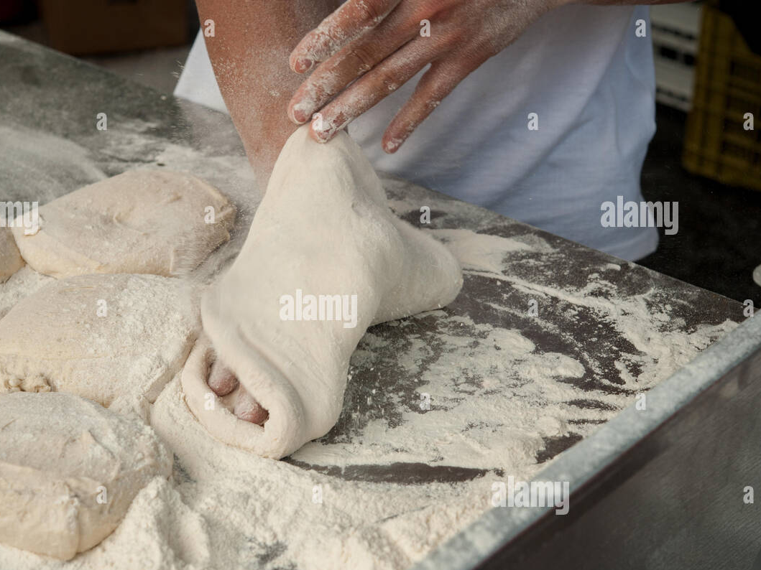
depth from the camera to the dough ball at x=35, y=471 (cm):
81
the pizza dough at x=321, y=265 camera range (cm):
92
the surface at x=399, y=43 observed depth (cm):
96
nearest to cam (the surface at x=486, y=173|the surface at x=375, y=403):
surface at x=375, y=403
